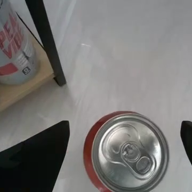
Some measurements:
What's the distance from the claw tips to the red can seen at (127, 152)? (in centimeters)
approx. 1.7 cm
